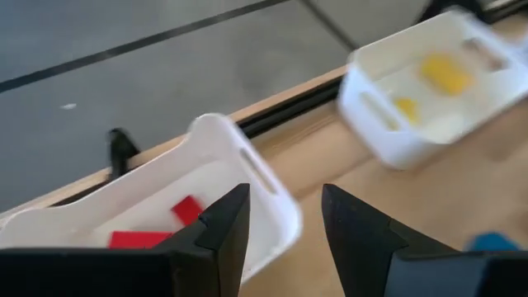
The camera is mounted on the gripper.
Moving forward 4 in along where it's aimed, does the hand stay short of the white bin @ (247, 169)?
yes

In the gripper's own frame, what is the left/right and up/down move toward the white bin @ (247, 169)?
The gripper should go 2.9 cm left and 5.8 cm down.

